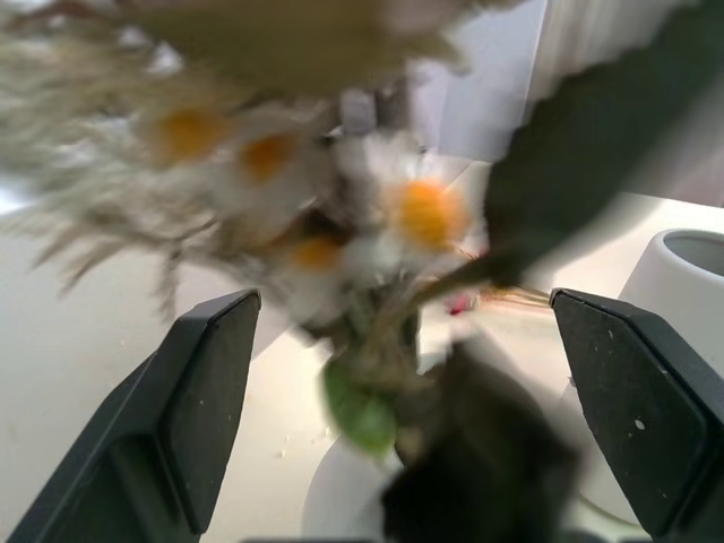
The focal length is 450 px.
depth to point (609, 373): 0.082 metres
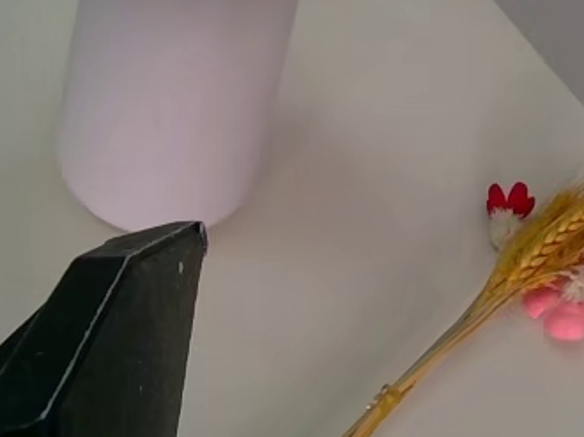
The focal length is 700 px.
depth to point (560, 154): 0.374 metres
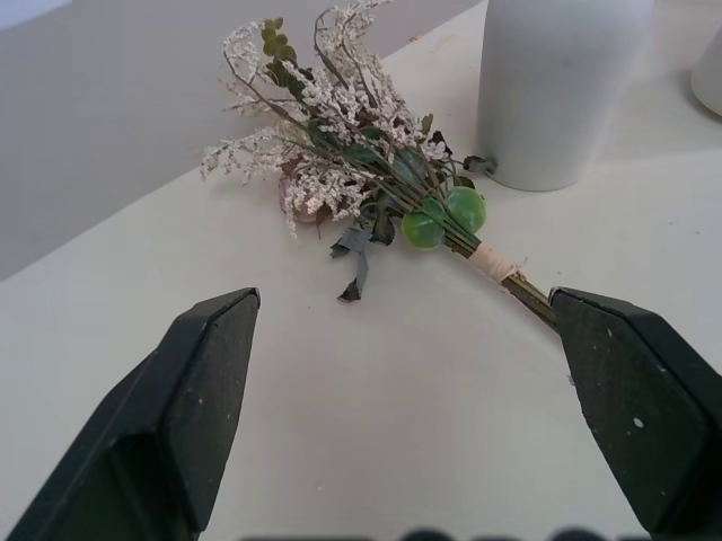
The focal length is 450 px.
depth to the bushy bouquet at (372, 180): 0.246 metres
